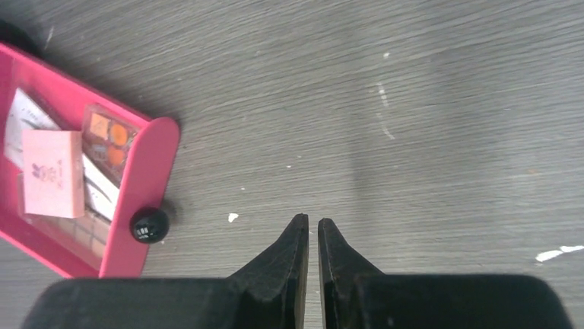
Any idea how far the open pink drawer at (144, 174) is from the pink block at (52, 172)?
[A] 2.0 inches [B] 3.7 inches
[B] 3.7 inches
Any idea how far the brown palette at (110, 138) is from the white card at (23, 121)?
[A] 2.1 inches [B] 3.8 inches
[B] 3.8 inches
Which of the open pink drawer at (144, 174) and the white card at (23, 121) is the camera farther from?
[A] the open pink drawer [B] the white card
[B] the white card
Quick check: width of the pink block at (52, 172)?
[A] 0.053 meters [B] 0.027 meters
[A] 0.053 meters
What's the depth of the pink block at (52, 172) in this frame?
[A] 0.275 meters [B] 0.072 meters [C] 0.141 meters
[A] 0.275 meters
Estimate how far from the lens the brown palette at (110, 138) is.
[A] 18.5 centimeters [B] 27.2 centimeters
[B] 27.2 centimeters
